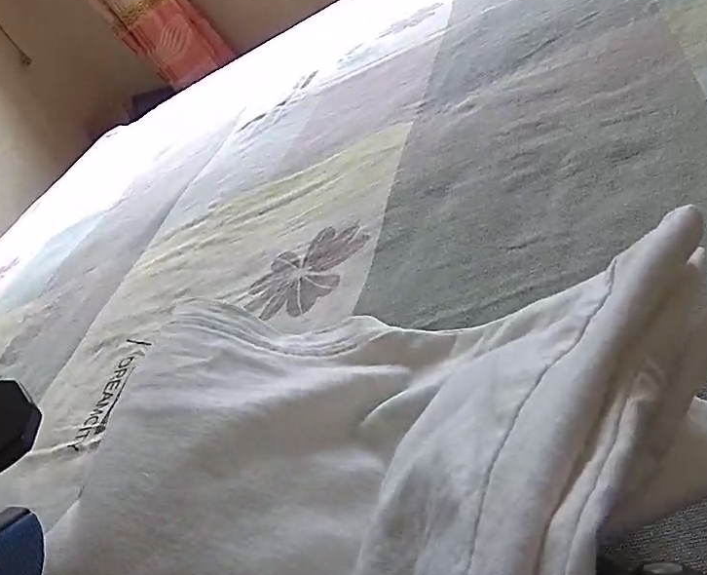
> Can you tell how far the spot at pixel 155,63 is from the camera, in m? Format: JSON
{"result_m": 2.715}
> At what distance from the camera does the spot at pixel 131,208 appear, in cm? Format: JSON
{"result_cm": 103.1}
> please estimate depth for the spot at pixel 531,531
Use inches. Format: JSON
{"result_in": 4.6}
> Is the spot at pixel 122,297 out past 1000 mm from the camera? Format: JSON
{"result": false}
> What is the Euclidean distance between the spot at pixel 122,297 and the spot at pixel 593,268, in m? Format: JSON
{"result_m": 0.517}
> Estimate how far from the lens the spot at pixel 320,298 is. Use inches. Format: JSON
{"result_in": 19.5}
